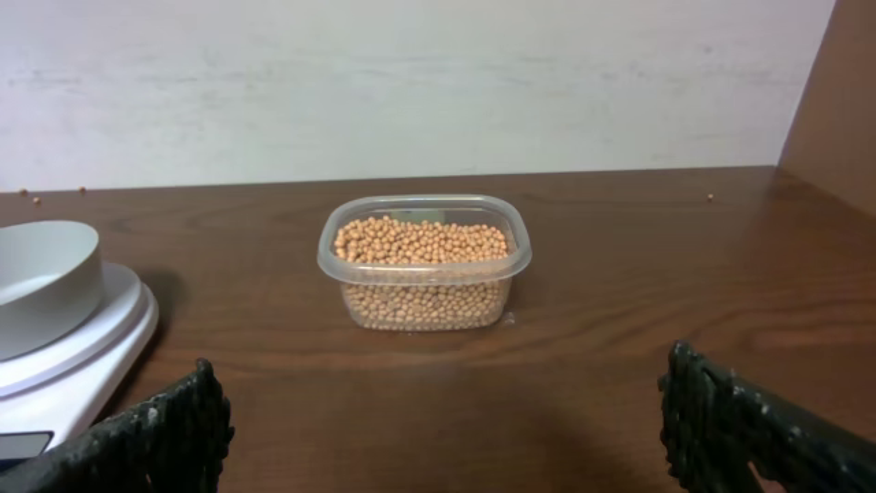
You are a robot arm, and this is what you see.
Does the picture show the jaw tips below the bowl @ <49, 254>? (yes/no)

Yes

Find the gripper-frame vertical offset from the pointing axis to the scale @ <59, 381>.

12.7 centimetres down

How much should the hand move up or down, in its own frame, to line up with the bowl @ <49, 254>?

7.7 centimetres down

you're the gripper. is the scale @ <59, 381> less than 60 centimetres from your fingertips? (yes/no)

Yes

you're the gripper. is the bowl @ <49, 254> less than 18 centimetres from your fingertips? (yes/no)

No

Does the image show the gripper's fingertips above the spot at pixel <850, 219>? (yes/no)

No

